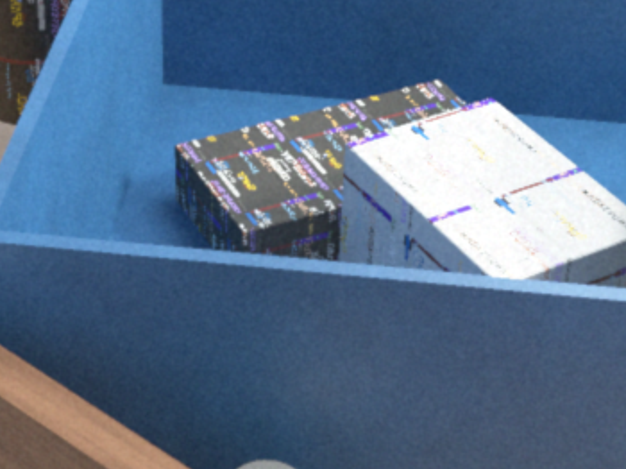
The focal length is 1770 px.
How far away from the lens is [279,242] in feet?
3.10

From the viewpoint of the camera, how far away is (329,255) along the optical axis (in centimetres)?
96.6

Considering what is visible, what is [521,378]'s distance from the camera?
713 mm

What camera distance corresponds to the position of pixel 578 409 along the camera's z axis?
71.9 cm

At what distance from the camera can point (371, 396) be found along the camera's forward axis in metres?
0.73

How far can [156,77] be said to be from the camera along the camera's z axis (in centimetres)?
108.6

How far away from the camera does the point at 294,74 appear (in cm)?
110.0

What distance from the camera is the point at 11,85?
98.7cm
